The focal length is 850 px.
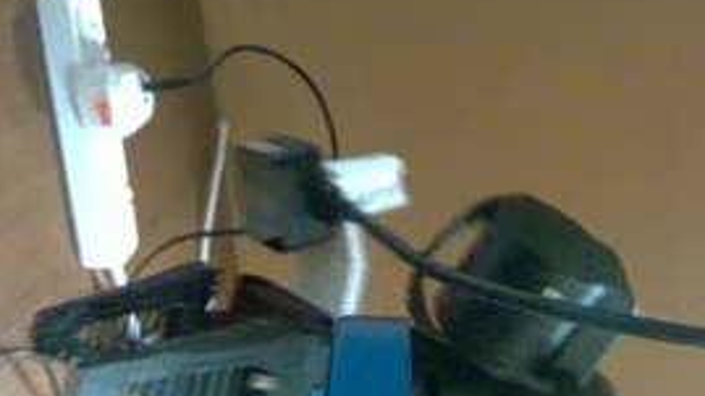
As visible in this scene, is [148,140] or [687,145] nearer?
[148,140]

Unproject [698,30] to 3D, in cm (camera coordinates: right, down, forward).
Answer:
(37.2, -18.0, 89.9)

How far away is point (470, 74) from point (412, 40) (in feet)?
0.246

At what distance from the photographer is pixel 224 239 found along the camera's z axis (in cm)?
101.2

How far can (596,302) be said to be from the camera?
0.338 m

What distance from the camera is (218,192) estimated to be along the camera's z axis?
3.287 feet

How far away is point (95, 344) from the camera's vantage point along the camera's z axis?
1.105ft

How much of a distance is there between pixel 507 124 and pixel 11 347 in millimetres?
600

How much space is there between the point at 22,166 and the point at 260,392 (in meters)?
0.334

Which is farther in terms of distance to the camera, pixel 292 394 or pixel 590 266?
pixel 590 266

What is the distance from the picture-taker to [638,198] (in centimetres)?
95.7

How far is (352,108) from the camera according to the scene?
986 mm

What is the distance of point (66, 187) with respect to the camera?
626mm

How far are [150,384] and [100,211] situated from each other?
1.180 ft

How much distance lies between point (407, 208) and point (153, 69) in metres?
0.344

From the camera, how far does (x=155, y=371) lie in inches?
11.37

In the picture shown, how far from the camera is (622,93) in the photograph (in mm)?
929

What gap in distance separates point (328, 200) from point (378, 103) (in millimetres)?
658

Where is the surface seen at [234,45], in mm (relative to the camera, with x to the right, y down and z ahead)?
(-136, -177, 990)

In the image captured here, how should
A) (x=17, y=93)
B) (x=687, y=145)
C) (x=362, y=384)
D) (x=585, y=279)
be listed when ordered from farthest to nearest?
(x=687, y=145) > (x=17, y=93) > (x=585, y=279) > (x=362, y=384)

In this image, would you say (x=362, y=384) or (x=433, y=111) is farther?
(x=433, y=111)

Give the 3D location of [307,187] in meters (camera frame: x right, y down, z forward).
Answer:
(-0.017, -0.004, 0.331)

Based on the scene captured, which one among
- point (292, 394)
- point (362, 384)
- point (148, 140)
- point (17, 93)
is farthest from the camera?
point (148, 140)
